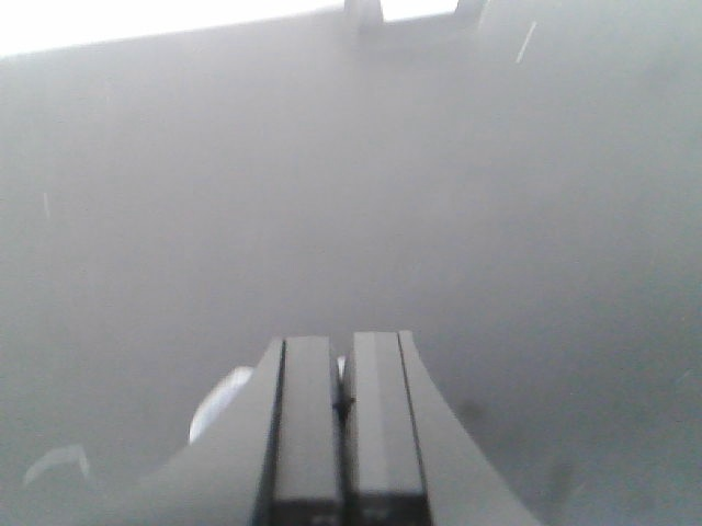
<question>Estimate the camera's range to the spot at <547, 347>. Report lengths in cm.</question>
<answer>32 cm</answer>
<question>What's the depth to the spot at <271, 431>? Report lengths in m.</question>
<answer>0.08 m</answer>
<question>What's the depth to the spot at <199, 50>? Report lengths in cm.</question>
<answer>63 cm</answer>
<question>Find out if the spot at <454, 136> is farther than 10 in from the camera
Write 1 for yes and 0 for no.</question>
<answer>1</answer>
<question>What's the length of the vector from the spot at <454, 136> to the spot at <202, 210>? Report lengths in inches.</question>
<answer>9 in</answer>
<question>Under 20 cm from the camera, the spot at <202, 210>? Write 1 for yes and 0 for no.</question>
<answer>0</answer>
